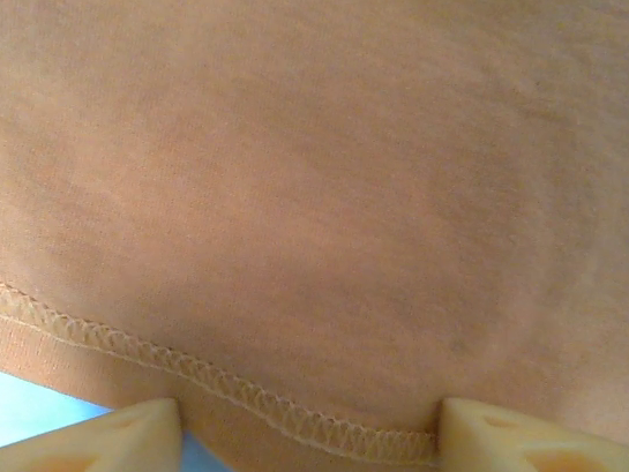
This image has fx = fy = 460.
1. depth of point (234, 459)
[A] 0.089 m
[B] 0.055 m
[A] 0.089 m
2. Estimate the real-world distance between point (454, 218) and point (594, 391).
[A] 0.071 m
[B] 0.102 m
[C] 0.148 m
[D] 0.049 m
[D] 0.049 m
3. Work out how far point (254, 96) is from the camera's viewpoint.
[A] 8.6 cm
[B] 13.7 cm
[A] 8.6 cm
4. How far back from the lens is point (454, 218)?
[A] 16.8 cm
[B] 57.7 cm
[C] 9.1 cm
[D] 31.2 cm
[C] 9.1 cm
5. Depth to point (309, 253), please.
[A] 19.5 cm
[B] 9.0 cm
[B] 9.0 cm
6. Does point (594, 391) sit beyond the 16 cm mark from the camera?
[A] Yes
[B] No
[B] No
